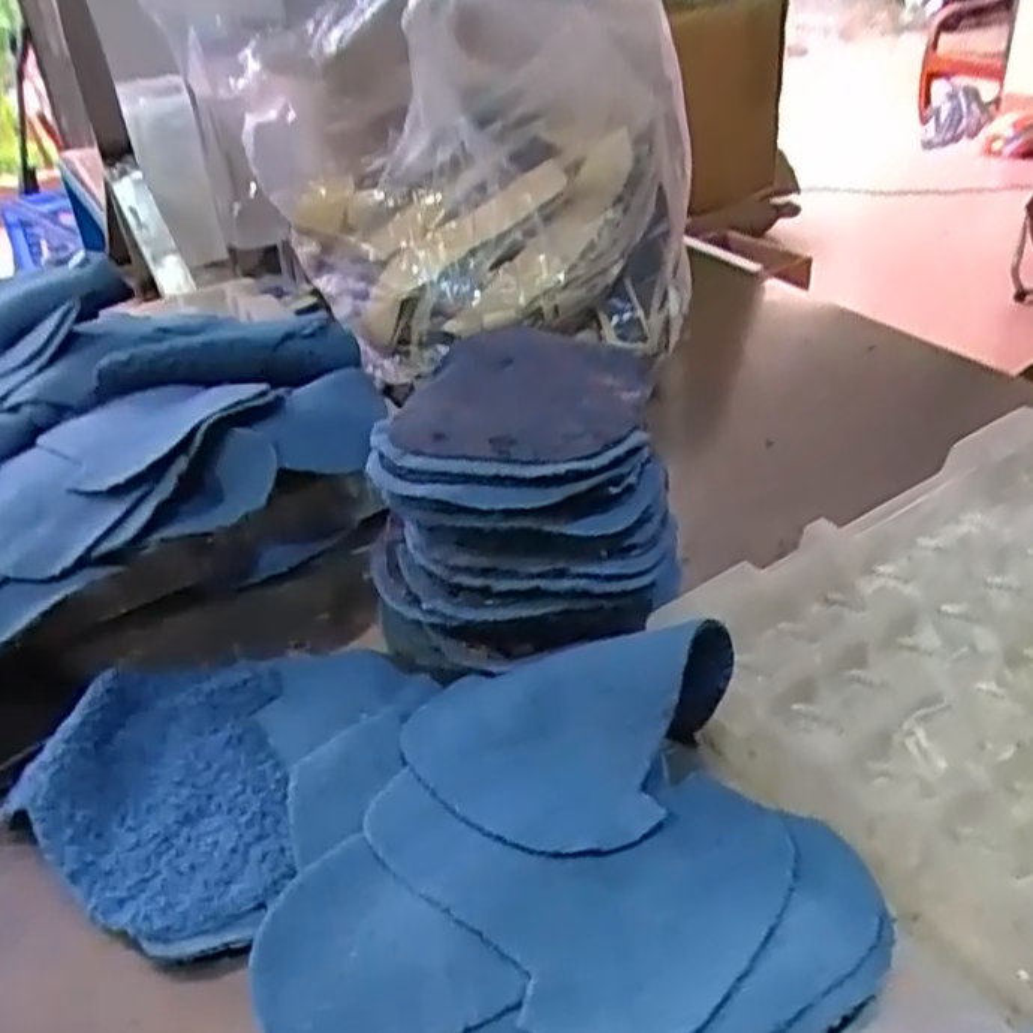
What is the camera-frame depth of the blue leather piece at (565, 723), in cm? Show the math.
Opposite edges: (404, 759), (733, 662)
Physical span across the view: about 13.8 cm
Span in pixels = sqrt((733 - 404)^2 + (759 - 662)^2) = 343 px
Focal length: about 970 px
Depth = focal length * physical span / span in pixels = 970 * 13.8 / 343 = 39.0 cm
